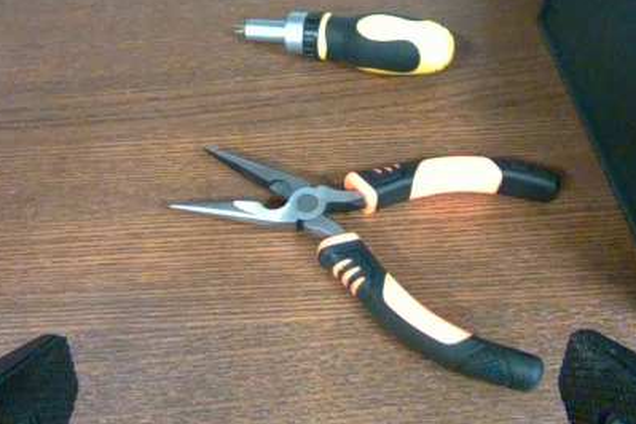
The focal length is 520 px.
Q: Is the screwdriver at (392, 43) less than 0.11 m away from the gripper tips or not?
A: no
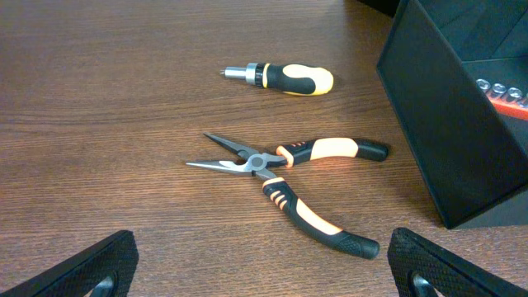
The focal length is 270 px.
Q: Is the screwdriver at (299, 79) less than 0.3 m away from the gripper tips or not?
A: yes
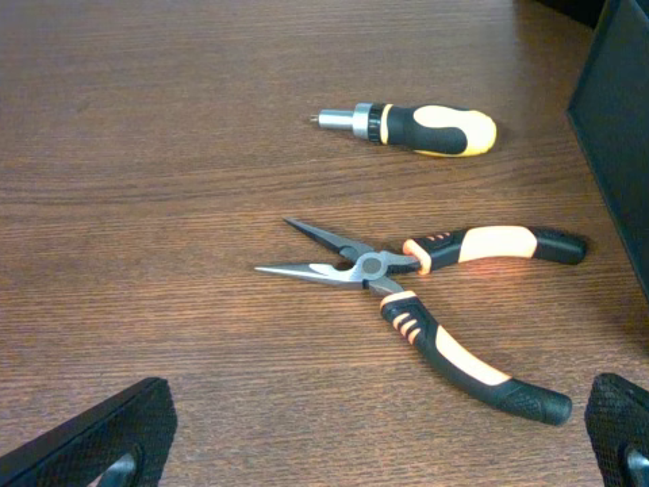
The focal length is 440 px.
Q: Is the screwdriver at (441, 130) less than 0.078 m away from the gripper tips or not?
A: no
